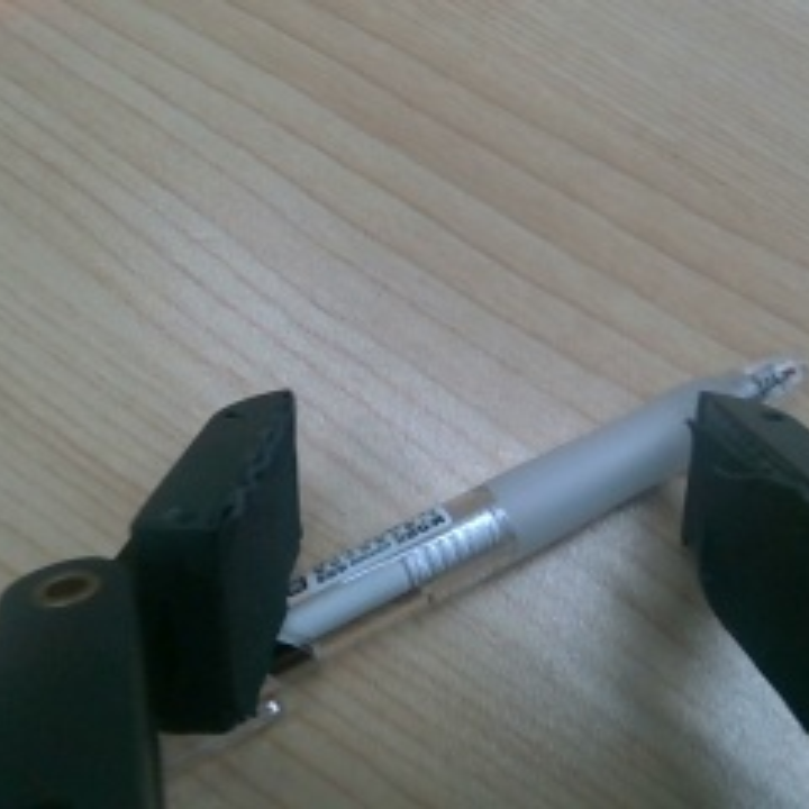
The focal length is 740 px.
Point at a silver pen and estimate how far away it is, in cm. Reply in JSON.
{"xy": [527, 507], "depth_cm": 10.3}
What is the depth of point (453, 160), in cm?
13.7
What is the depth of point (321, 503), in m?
0.109
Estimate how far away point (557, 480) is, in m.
0.104
